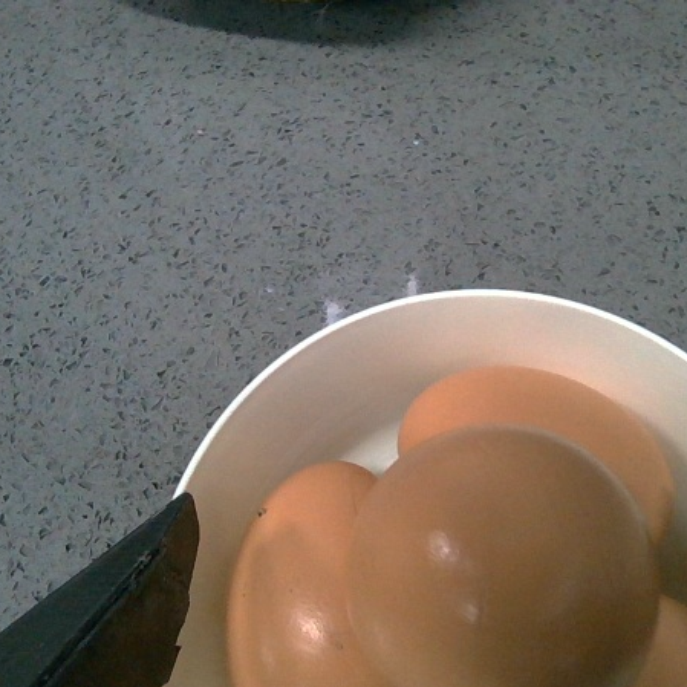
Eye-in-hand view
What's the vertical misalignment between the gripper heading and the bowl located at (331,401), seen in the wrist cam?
0.1cm up
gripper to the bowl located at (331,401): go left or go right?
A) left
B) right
A)
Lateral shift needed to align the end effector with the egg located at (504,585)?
0.6cm to the right
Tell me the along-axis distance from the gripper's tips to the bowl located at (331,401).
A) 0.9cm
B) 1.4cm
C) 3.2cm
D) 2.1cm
C)
